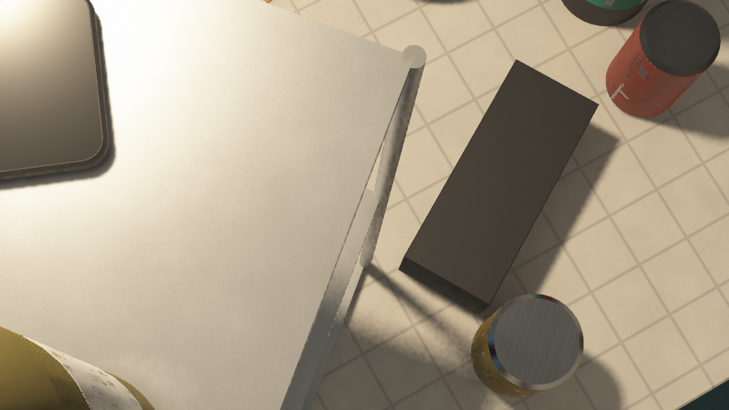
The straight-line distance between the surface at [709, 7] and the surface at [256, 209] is 28.4 in.
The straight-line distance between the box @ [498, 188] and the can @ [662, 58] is 6.6 in.
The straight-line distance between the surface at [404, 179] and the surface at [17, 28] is 22.7 in.
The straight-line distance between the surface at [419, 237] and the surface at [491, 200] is 2.6 in.
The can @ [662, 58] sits 36.6 in from the camera.
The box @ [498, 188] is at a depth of 37.7 in.
